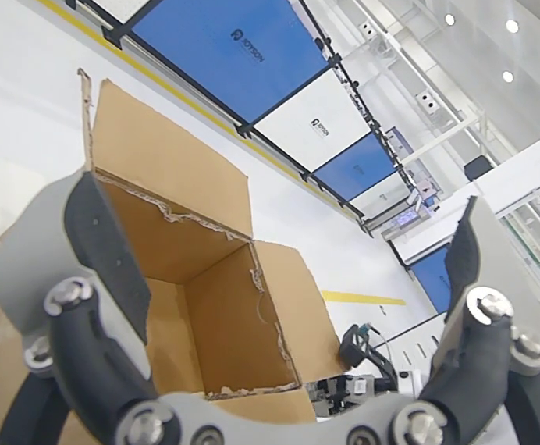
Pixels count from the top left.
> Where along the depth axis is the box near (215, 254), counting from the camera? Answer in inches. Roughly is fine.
24 inches
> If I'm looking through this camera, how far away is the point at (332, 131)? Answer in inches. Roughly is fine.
149 inches
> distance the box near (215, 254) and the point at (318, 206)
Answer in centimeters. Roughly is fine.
369 centimeters
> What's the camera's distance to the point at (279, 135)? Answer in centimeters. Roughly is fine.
357 centimeters
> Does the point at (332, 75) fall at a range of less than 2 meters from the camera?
Nope
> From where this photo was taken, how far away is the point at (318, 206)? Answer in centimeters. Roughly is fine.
424 centimeters
